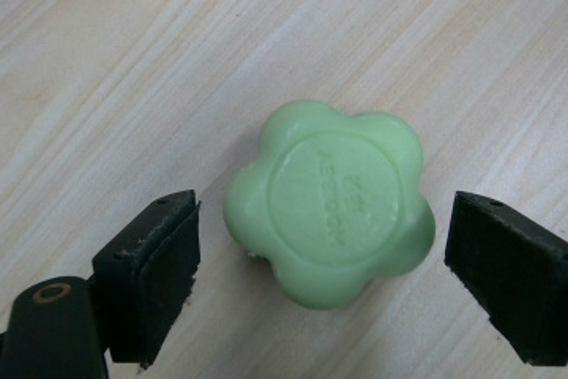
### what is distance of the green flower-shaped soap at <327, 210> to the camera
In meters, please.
0.097

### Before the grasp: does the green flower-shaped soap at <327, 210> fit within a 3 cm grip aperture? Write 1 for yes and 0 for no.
0

